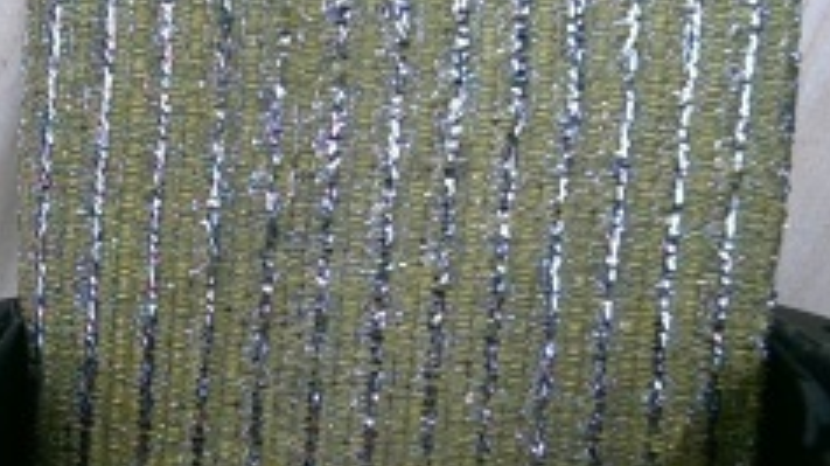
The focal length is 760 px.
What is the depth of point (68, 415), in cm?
8.1
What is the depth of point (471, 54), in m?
0.075
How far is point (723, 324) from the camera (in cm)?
7.5
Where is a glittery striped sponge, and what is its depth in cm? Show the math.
Location: (411, 92)
Edges: (25, 252), (767, 289)
Size in pixels = sqrt((767 - 25)^2 + (289 - 252)^2) = 743 px
True size: about 7.6 cm
Depth = focal length * true size / size in pixels = 760 * 7.6 / 743 = 7.8 cm
